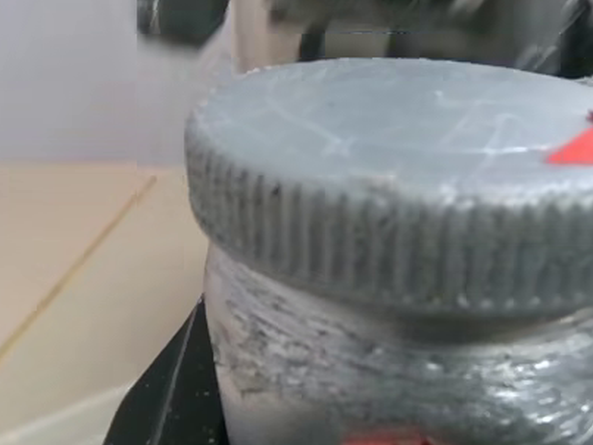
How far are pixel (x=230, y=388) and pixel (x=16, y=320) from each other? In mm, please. 411 millimeters
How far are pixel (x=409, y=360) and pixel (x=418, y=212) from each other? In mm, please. 14 millimeters
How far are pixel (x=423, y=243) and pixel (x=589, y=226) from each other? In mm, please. 15 millimeters
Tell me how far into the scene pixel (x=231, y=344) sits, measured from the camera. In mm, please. 58 millimeters
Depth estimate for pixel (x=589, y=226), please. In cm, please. 5.2 centimeters
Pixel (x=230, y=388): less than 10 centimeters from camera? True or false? true
